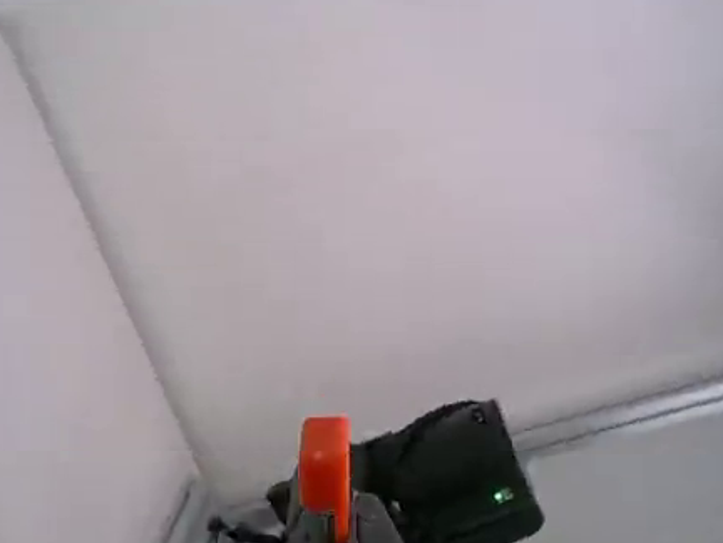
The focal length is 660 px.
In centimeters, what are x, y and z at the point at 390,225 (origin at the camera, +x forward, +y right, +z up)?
(90.3, 3.9, 6.2)

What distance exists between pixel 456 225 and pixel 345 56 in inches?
10.43

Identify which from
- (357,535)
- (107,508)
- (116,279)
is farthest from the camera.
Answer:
(116,279)

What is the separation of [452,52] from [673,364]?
0.535 meters

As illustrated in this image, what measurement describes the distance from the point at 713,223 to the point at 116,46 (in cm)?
82.9

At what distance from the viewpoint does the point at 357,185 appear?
0.890m

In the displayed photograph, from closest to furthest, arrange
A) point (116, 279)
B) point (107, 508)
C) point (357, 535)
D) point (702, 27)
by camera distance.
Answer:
point (357, 535) < point (107, 508) < point (702, 27) < point (116, 279)

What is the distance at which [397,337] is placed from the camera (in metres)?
0.946

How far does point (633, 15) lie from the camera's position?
82.6 centimetres

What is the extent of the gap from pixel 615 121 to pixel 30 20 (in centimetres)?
77.4

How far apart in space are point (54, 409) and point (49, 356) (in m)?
0.064

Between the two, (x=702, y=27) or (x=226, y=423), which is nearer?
(x=702, y=27)

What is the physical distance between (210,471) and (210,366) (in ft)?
0.584

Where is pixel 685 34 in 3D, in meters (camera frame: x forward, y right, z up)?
(0.832, 0.402, 0.294)

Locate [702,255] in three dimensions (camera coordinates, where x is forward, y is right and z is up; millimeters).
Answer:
(900, 462, 21)

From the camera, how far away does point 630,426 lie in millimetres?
926

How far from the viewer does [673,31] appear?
83.1 cm

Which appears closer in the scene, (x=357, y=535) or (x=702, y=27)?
(x=357, y=535)

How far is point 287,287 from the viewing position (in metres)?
0.933

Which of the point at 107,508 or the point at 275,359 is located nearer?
the point at 107,508

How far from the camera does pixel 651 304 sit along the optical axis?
3.013 ft

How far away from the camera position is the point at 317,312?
942mm

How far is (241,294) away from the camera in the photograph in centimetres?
93.8
